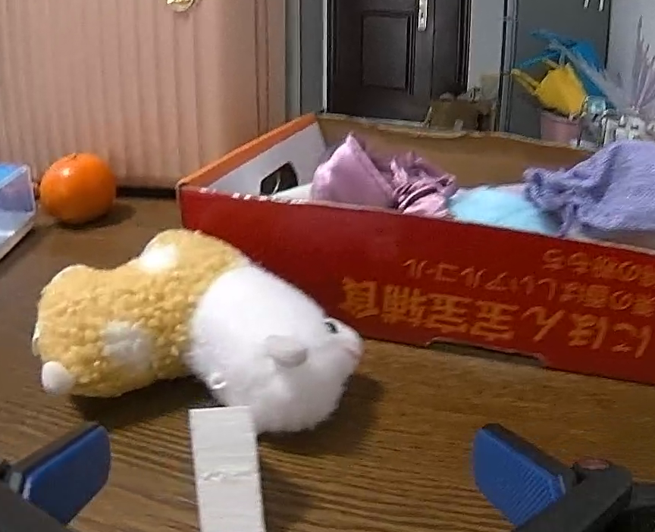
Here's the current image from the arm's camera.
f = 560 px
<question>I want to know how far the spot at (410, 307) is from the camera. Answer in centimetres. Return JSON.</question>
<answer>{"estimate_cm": 26.9}</answer>
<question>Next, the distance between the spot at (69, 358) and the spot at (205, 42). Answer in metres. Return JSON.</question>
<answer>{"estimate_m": 0.298}</answer>
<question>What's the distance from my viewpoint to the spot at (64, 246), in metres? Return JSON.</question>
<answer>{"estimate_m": 0.388}</answer>
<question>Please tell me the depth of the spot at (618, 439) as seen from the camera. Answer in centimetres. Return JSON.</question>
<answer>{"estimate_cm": 21.5}</answer>
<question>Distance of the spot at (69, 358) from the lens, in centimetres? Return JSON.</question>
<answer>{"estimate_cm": 20.4}</answer>
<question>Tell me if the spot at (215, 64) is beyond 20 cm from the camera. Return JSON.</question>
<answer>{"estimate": true}</answer>
